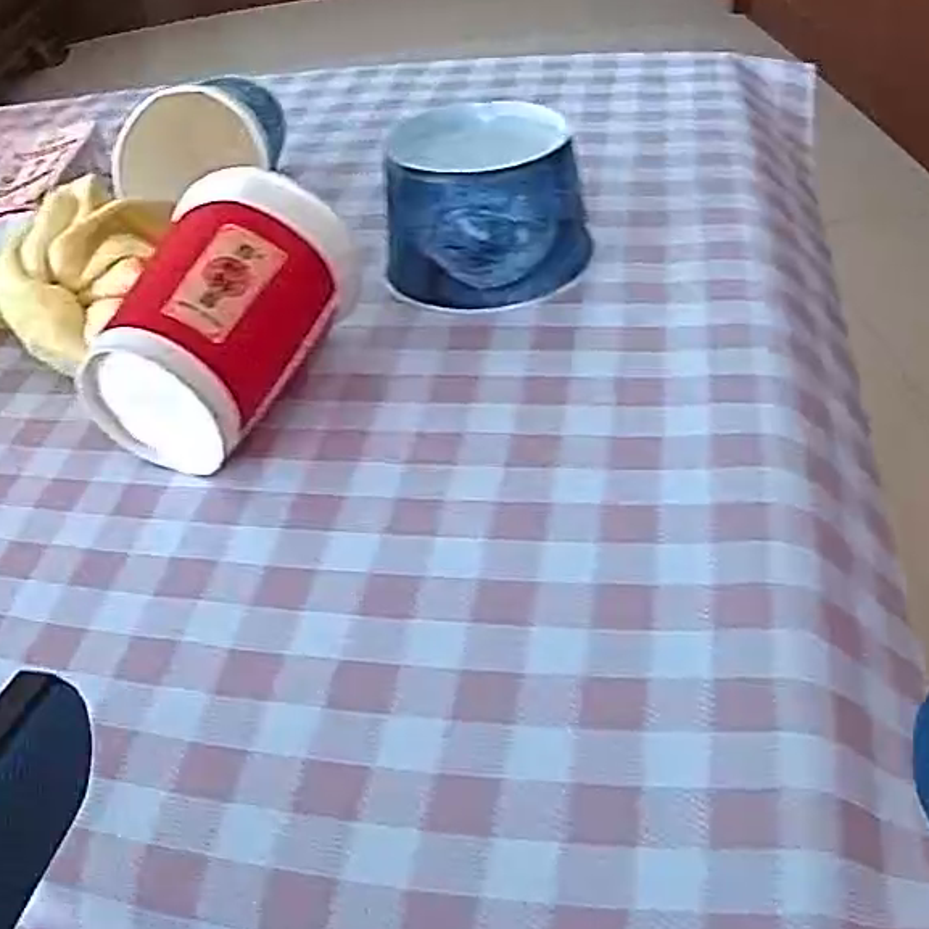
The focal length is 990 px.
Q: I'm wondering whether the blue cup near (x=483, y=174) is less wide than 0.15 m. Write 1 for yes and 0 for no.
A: 1
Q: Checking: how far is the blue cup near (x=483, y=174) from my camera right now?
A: approximately 0.328 m
